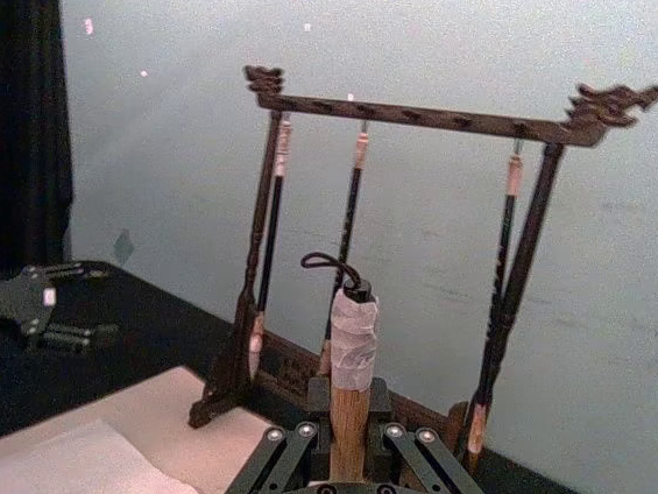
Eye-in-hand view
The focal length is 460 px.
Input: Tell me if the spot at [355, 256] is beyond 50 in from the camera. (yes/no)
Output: no
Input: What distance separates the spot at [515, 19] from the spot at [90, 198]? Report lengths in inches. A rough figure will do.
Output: 34
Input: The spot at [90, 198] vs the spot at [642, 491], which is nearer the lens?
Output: spot at [642, 491]
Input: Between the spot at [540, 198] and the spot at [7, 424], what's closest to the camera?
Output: spot at [540, 198]
